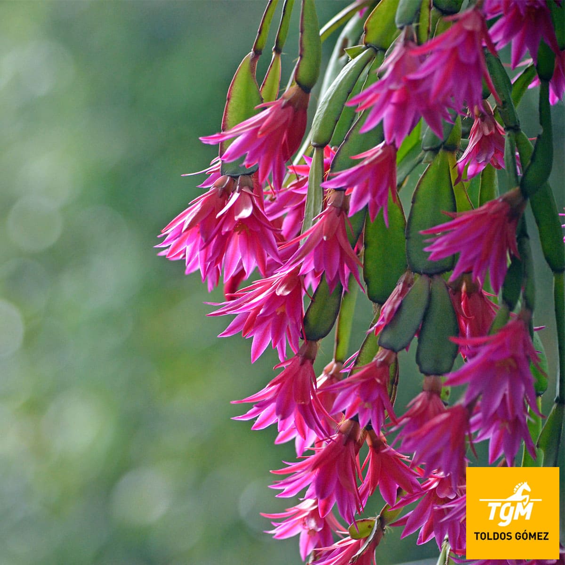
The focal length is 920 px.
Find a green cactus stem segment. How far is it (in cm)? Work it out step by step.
Pixel: (540, 149)
Edge pixels: (531, 196), (548, 82)
Span in the image = sqrt((548 - 531)^2 + (196 - 82)^2) = 115 px
Real span ≈ 4.6 cm
Depth = focal length * real span / span in the image = 920 * 4.6 / 115 = 36.8 cm
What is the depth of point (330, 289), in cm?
37.8
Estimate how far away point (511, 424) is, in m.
0.328
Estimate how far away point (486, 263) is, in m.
0.339
